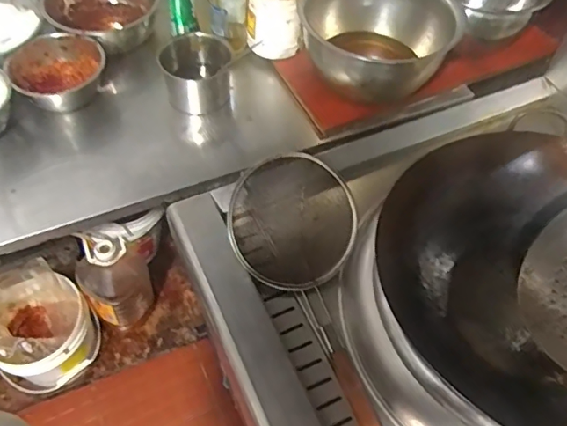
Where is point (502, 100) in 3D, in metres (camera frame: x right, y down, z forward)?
(0.457, -0.235, 1.072)

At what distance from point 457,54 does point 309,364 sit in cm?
72.5

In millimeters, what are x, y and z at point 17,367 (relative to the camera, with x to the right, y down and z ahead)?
(-623, 360, 1192)

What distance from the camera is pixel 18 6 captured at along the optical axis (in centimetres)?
110.1

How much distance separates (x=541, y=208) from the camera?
850mm

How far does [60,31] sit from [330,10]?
0.531 metres

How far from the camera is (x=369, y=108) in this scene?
944 mm

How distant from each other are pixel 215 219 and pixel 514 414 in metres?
0.531

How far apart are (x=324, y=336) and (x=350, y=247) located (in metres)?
0.152

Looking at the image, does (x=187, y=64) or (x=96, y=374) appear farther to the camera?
(x=96, y=374)

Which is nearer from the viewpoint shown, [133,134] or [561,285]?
[561,285]

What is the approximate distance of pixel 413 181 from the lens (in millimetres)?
801

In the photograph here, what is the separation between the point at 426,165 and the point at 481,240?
158 millimetres

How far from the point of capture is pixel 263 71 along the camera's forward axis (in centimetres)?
106.2

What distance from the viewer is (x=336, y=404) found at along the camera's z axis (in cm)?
74.4

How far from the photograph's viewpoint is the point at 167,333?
1.492 metres

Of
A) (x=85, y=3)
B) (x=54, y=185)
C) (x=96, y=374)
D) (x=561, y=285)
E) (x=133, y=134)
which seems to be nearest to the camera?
(x=561, y=285)

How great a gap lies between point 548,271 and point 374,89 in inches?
16.86

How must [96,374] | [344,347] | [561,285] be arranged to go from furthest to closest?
[96,374]
[344,347]
[561,285]

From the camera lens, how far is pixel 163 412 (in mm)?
1483

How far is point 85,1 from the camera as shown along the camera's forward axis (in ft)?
3.901

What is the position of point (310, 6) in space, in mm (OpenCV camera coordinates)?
(52, -394, 966)

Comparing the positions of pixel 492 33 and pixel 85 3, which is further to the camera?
pixel 85 3
